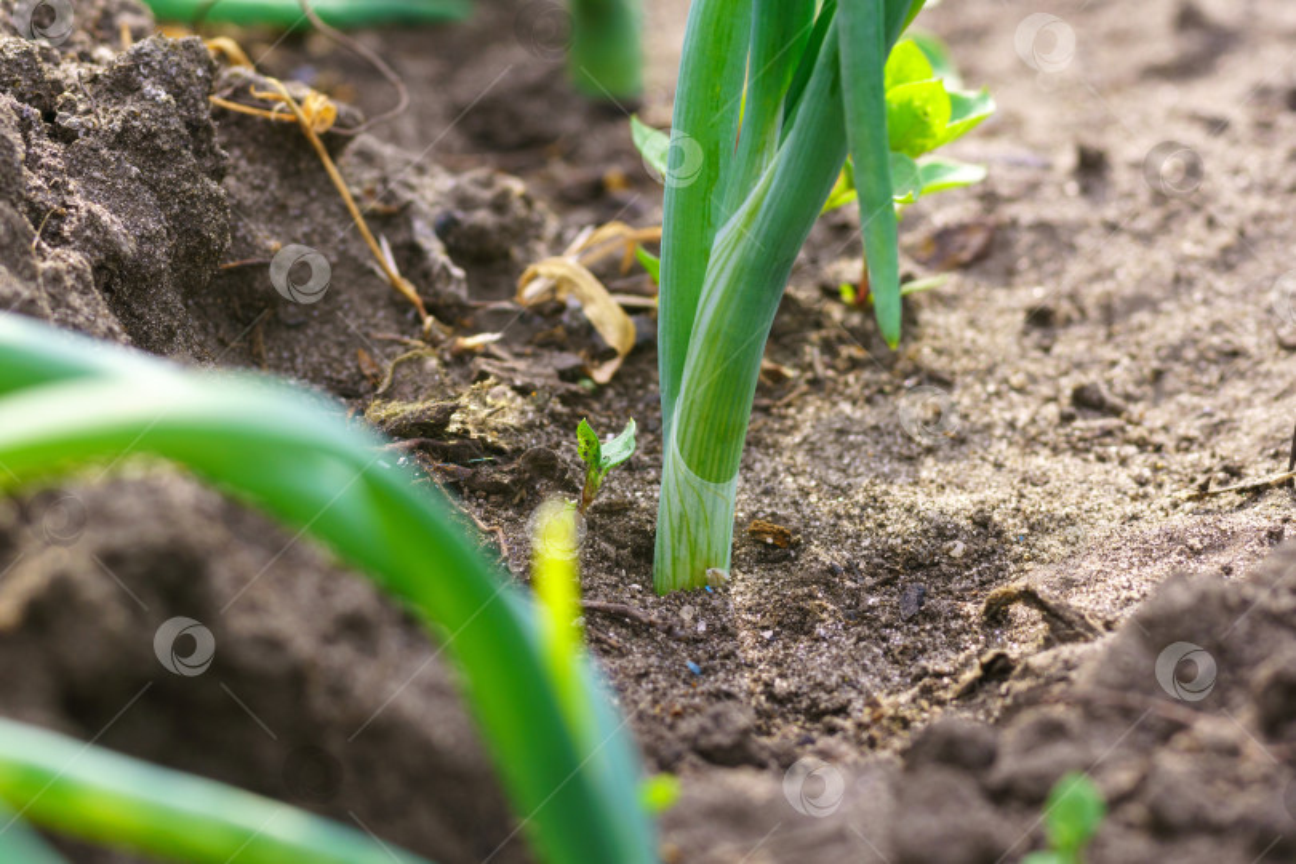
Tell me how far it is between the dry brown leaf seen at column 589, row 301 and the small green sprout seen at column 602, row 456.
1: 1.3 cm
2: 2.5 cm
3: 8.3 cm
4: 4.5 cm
3
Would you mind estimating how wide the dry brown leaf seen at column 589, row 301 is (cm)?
0.9 cm
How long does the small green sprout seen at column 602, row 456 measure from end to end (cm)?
2.3 cm
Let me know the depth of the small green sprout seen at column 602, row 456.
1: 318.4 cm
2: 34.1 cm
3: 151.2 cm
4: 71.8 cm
2
